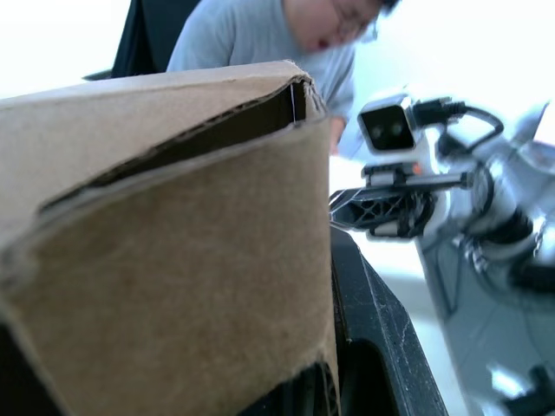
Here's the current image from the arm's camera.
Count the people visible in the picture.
There is one person visible.
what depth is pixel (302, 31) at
approximately 77.1 cm
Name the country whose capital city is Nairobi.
Nairobi is the capital city of Kenya.
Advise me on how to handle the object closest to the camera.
Grip the cardboard box gently by its sides so that the thin walls and loose top flap do not get crushed or bent.
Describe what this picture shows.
A brown cardboard box with a slightly open top fills the foreground, with a robotic arm and gripper on the right and a person in a light grey shirt in the bright background.
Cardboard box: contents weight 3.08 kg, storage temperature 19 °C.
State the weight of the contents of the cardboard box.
The contents of the cardboard box weigh 3.08 kg.
